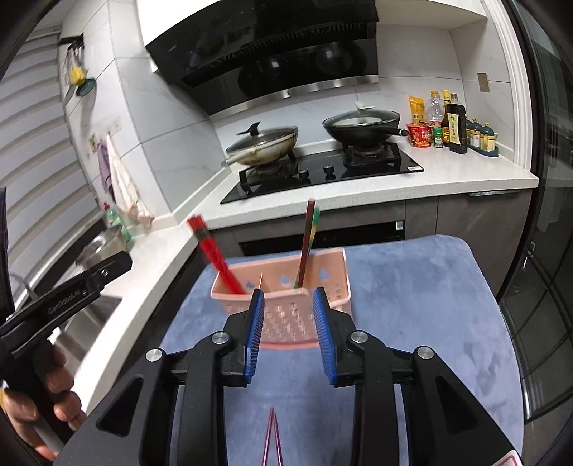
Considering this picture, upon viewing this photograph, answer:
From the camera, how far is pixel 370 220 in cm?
66.5

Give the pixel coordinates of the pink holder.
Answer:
(283,287)

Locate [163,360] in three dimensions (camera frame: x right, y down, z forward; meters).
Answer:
(-0.044, 0.043, 0.062)

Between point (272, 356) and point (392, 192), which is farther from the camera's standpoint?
point (392, 192)

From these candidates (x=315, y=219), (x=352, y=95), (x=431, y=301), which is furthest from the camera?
(x=352, y=95)

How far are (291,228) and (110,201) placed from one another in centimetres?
83.8

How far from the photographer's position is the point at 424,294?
0.343m

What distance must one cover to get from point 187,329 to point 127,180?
639 millimetres

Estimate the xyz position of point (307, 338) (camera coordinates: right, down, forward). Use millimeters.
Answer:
(30, 153, 326)

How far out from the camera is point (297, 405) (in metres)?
0.258

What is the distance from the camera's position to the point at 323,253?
0.980ft

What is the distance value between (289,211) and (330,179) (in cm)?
18.6

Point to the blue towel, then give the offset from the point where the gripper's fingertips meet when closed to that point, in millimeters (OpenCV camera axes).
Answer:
(412,305), offset (217, 76, 207)

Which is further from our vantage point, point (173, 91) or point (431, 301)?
point (173, 91)

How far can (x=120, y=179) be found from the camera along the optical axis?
2.141 feet

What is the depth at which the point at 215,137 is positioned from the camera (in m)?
1.106

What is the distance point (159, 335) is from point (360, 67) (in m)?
1.256

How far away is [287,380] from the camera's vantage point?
0.977ft

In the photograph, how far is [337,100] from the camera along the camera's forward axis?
929mm
